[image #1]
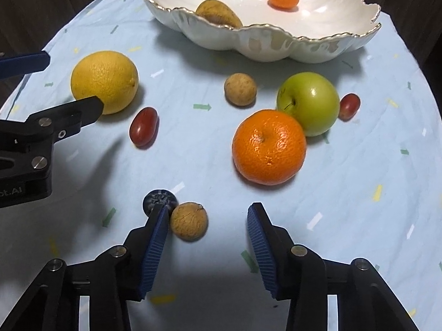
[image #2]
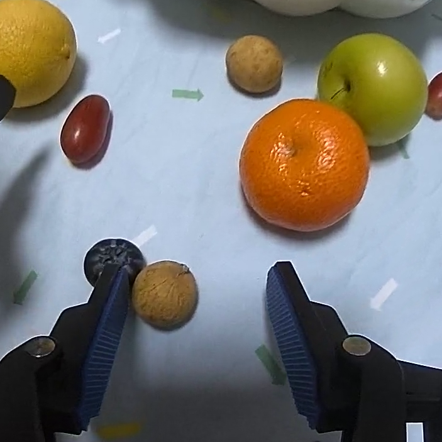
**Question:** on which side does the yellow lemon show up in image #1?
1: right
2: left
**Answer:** 2: left

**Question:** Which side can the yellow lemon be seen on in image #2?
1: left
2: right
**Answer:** 1: left

